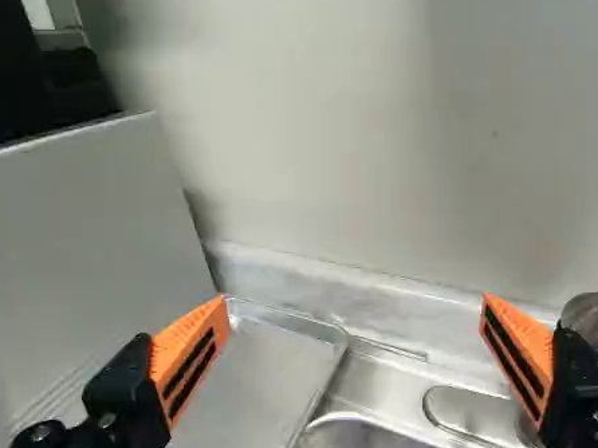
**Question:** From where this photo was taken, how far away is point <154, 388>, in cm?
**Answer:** about 12.4 centimeters

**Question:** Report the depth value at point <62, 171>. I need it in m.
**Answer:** about 0.346 meters

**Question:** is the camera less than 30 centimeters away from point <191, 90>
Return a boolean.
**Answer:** false

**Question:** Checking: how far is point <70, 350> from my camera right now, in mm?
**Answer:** about 376 millimeters

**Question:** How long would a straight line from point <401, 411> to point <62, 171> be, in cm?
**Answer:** about 44.6 centimeters

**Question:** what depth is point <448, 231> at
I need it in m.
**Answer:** about 0.371 meters

